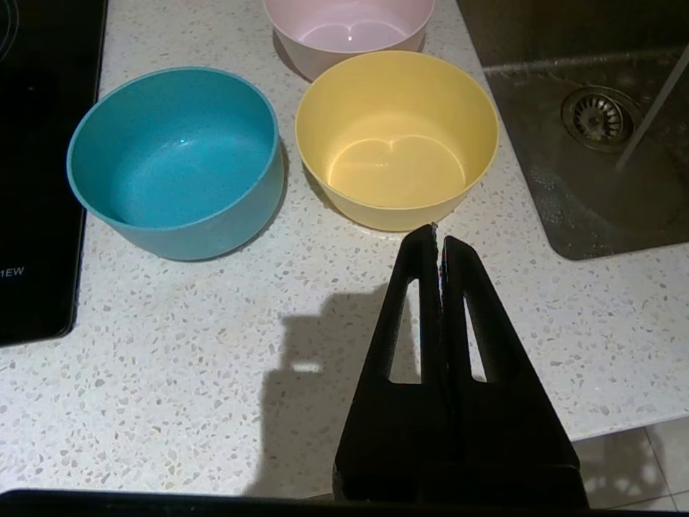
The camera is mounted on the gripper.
- depth to point column 634, row 337: 24.5 centimetres
- point column 121, row 121 depth value: 28.5 centimetres
- range to point column 634, row 358: 23.9 centimetres
- point column 100, row 143 camera depth: 27.5 centimetres
- range point column 121, row 121 to point column 316, row 101: 11.4 centimetres
- camera depth of point column 268, row 281: 27.4 centimetres
